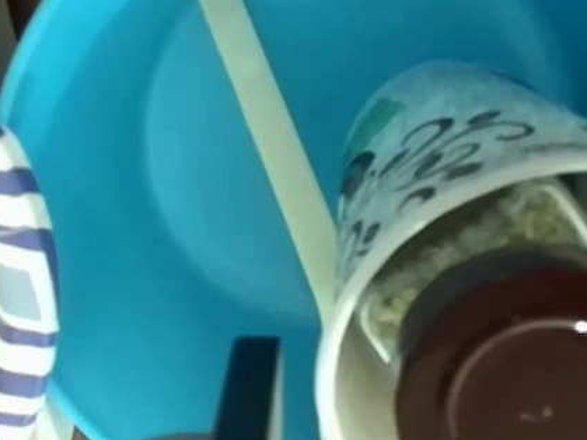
### Compared to the spot at x=531, y=236, how much farther from the lens is the spot at x=77, y=262? Report lengths in m.
0.084

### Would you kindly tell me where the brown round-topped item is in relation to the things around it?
It is in the patterned cup, next to a packet.

### I'm trying to figure out if the brown lid at pixel x=547, y=402 or the patterned paper cup at pixel x=461, y=150 is closer to the camera. Which?
brown lid

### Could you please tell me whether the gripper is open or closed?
I can't tell, because the gripper's fingers aren't clearly visible in this photo.

### Between the spot at x=38, y=70 and the spot at x=213, y=213, what's closest to the camera?
spot at x=38, y=70

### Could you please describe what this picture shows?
A white cup with a dark swirling pattern holds a brown-topped item and a clear-looking packet, with a round blue surface, a long pale strip, a blue-and-white striped item at the left and a blurry dark shape at the bottom.

